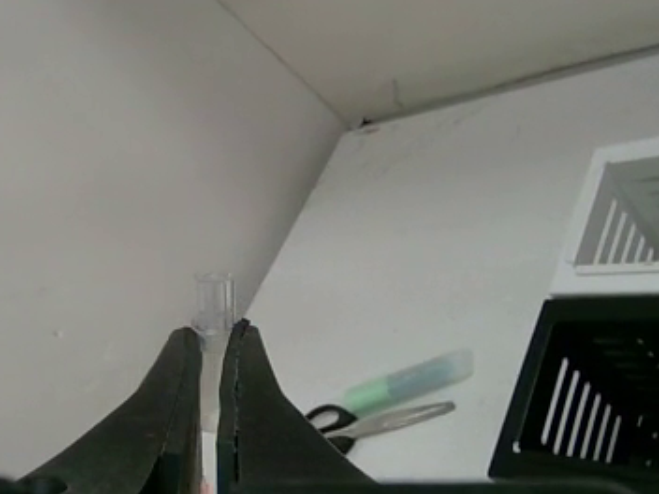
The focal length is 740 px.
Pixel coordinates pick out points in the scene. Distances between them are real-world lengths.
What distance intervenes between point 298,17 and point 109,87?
246mm

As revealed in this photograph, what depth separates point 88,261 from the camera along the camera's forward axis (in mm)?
798

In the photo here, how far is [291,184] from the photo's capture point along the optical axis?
38.69 inches

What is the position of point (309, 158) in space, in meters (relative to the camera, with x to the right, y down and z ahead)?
(-0.028, -0.120, 1.007)

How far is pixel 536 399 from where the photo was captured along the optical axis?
0.39 metres

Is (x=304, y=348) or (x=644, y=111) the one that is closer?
(x=644, y=111)

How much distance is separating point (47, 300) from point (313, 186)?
393mm

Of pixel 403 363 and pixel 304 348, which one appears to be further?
pixel 304 348

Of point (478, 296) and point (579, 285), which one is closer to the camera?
point (579, 285)

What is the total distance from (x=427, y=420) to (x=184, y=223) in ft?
1.35

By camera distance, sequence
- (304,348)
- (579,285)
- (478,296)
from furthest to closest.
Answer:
(304,348), (478,296), (579,285)

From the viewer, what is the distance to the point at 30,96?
0.77 metres

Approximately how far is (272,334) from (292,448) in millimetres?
738

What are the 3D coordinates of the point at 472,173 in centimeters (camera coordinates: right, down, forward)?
(14.1, -7.4, 76.1)

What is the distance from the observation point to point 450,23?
812 mm

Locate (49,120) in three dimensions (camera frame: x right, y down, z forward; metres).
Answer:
(-0.307, -0.139, 0.782)

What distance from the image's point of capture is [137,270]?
2.736 ft

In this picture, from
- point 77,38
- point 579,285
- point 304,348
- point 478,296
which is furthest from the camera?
point 77,38

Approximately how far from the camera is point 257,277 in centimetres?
93.6

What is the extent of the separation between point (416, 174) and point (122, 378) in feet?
1.31

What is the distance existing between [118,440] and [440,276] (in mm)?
624

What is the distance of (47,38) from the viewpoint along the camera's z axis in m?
0.79

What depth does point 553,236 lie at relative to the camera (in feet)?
2.09
